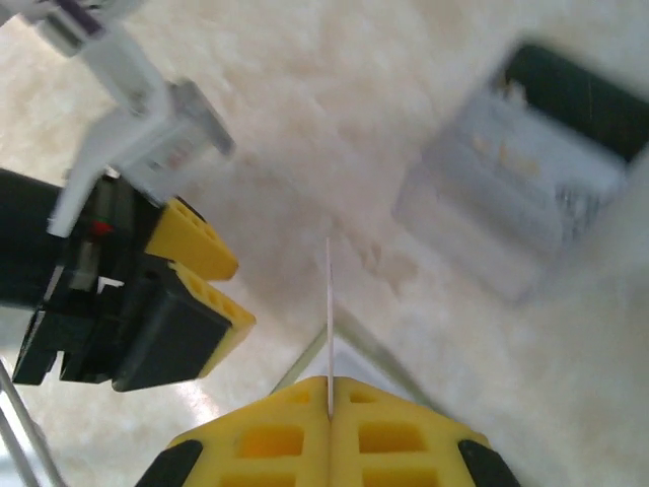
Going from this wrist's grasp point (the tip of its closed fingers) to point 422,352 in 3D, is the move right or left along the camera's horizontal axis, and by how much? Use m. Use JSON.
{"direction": "right", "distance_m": 0.064}

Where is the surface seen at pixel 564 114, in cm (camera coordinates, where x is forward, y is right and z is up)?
(22.7, 13.7, 7.7)

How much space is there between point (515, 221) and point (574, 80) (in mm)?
85

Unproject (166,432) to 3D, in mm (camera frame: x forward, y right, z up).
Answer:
(282, -112, -132)

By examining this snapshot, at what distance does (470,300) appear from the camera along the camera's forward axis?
26.4 centimetres

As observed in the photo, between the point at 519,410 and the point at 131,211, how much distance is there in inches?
9.62

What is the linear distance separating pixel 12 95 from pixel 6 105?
1.2 centimetres

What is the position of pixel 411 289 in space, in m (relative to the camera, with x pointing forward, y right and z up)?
(0.275, 0.059, -0.029)

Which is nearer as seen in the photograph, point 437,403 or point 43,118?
point 437,403

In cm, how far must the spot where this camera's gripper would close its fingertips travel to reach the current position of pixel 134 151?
11.3

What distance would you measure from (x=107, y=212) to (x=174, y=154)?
4.5cm

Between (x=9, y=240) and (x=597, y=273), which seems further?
(x=597, y=273)

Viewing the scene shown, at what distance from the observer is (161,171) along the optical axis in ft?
0.51

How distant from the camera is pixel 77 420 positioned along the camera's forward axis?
0.978 ft

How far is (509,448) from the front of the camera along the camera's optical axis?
23.6 centimetres

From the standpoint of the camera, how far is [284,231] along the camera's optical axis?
307 millimetres

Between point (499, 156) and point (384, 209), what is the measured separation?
0.09 meters

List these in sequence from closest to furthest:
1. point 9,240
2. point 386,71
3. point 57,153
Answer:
point 9,240 → point 386,71 → point 57,153

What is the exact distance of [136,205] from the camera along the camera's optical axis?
20.7 centimetres

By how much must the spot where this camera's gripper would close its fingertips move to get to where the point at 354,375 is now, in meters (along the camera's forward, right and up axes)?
(0.170, 0.019, -0.049)

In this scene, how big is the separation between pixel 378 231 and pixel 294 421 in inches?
9.00

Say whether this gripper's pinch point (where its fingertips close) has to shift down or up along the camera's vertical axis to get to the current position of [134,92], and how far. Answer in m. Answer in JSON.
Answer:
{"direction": "up", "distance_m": 0.094}

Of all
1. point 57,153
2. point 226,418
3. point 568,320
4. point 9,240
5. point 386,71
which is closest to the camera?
point 226,418

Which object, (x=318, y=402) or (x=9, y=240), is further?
(x=9, y=240)

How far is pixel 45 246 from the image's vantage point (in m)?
0.15

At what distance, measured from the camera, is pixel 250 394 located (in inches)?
10.92

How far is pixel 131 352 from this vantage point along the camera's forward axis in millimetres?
169
